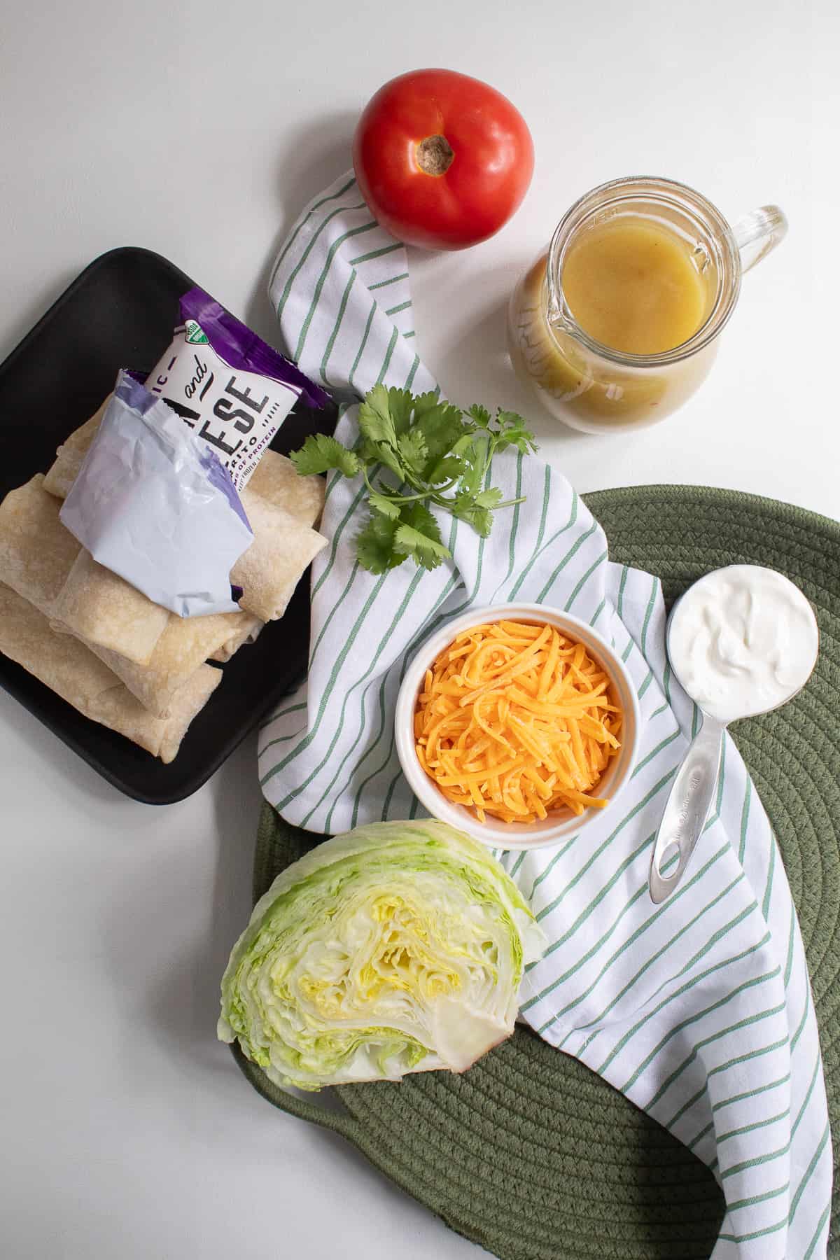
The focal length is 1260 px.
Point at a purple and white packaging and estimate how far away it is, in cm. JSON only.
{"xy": [159, 507], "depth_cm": 52.4}
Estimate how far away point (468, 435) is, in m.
0.55
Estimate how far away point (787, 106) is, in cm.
62.9
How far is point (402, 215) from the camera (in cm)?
56.2
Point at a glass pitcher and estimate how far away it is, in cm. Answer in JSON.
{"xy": [603, 368], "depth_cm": 53.3}
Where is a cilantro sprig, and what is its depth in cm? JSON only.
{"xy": [420, 470], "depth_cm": 55.1}
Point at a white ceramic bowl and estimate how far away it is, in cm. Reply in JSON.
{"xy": [558, 818], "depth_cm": 54.3}
